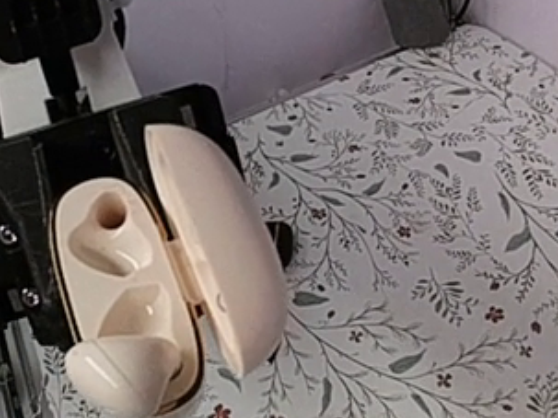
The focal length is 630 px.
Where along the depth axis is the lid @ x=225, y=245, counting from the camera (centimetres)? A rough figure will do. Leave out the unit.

11

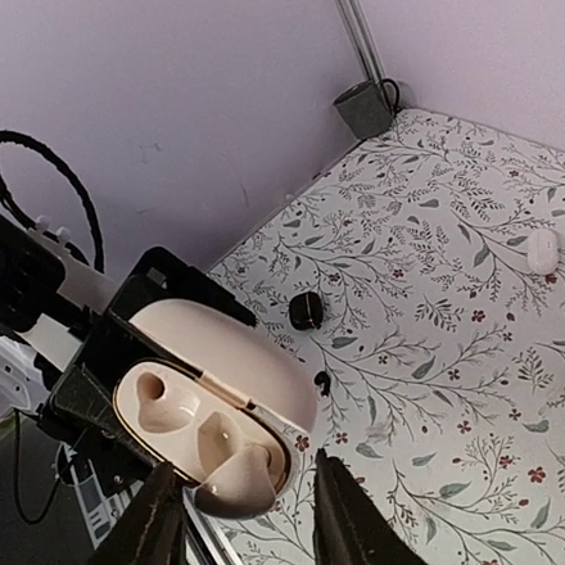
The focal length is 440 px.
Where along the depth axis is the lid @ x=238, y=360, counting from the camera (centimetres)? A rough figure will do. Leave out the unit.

9

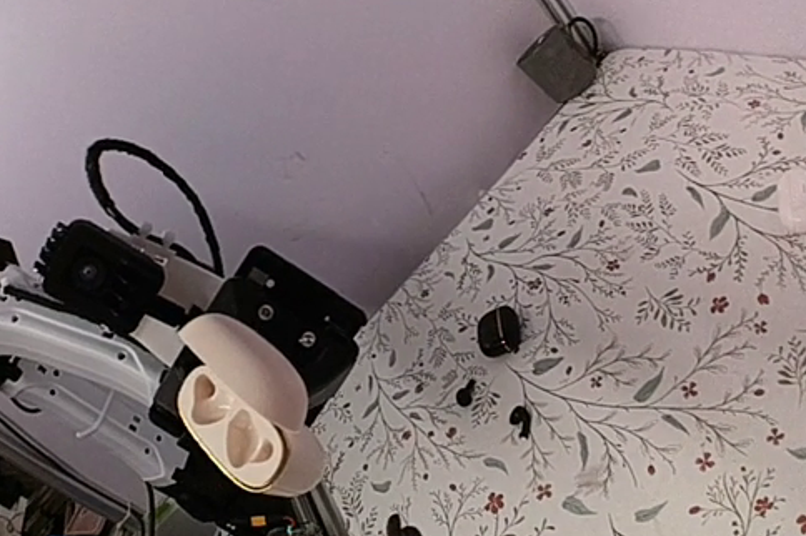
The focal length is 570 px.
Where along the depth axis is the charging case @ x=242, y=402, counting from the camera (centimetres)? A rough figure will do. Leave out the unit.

15

